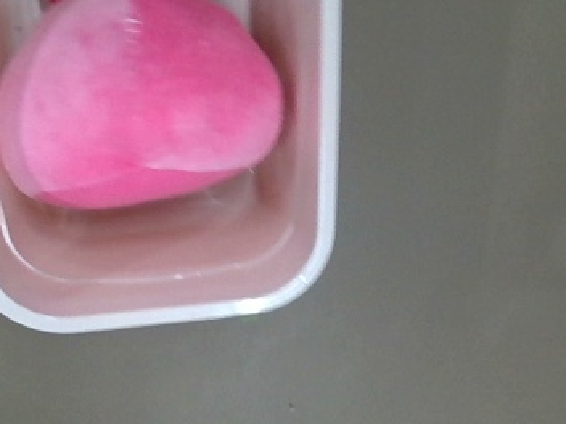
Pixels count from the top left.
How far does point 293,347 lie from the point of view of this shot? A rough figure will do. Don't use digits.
six hundred sixteen millimetres
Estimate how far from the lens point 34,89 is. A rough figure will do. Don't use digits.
three hundred eighty-five millimetres
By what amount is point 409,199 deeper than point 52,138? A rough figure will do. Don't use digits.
one hundred ninety-nine millimetres
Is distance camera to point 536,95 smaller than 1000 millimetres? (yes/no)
yes
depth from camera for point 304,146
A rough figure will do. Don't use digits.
four hundred twenty-nine millimetres
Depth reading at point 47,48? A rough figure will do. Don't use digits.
three hundred eighty-three millimetres
